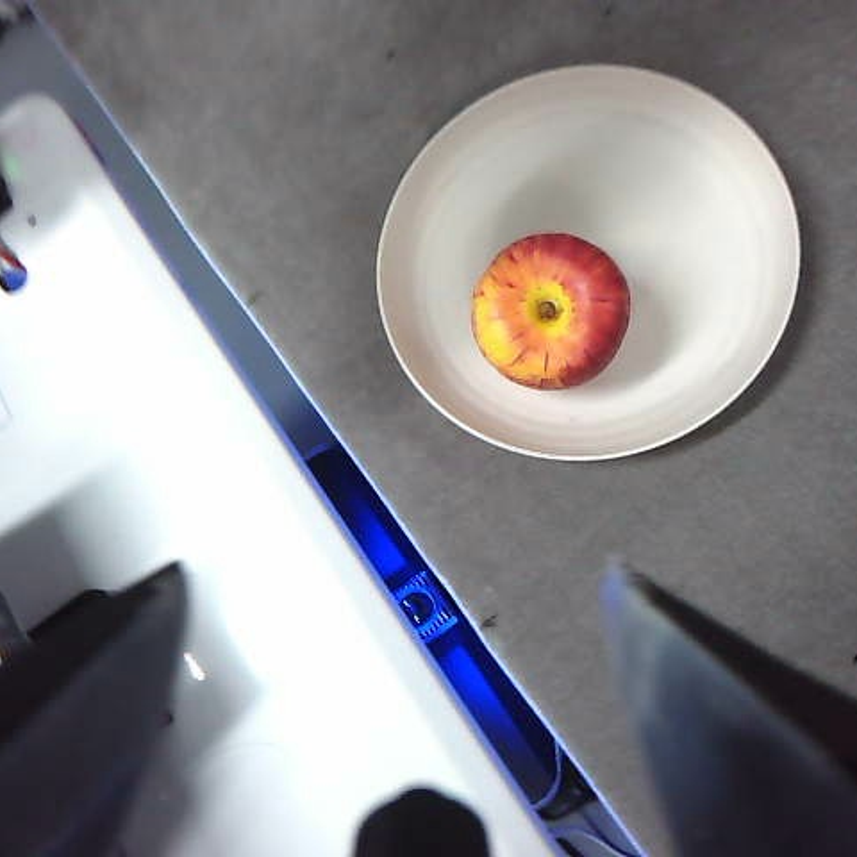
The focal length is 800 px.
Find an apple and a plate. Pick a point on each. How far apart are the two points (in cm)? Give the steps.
Apple: pixel (550, 299), depth ≈ 35.0 cm
Plate: pixel (625, 159), depth ≈ 41.2 cm
Gap across the image ≈ 9.4 cm
Depth gap = 41.2 − 35.0 = 6.2 cm
Total distance = √(gap across the image² + depth gap²) = √(9.4² + 6.2²) = 11.3 cm
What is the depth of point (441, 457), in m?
0.411
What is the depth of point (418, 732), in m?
0.384
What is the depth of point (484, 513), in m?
0.401
